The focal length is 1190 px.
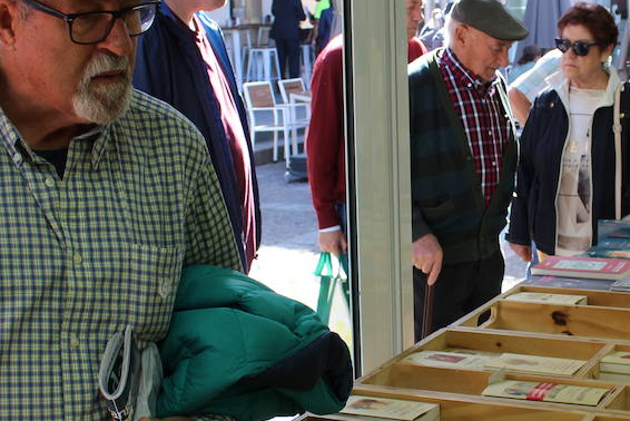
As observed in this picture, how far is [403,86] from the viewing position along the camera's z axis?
3.13 m

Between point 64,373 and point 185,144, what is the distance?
45 centimetres

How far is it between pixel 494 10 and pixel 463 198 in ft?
2.11

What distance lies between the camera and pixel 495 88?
14.0 feet

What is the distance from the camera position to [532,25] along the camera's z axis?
16.3 m

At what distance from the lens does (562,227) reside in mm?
4896

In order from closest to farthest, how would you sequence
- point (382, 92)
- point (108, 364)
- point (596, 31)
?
point (108, 364) → point (382, 92) → point (596, 31)

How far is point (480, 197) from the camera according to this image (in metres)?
4.06

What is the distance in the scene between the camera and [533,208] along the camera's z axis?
16.2 ft

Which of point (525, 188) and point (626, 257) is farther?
point (525, 188)

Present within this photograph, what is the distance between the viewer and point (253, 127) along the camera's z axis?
39.5ft

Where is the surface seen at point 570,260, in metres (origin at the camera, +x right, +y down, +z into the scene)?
(0.73, 0.14, 3.33)

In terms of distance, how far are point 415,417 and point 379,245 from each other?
969mm

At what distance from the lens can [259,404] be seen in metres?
1.98

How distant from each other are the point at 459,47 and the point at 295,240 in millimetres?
4687

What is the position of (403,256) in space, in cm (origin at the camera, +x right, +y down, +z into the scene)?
(23, 12, 314)

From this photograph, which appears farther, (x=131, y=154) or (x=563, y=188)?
(x=563, y=188)

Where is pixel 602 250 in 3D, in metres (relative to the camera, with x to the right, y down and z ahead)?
(0.86, 0.12, 3.49)

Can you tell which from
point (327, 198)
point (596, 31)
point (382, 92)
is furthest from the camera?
point (596, 31)

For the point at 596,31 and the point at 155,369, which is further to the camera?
the point at 596,31

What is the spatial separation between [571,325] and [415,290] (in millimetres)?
1371

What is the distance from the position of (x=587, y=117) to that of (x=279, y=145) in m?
8.48

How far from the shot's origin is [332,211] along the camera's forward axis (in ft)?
13.2
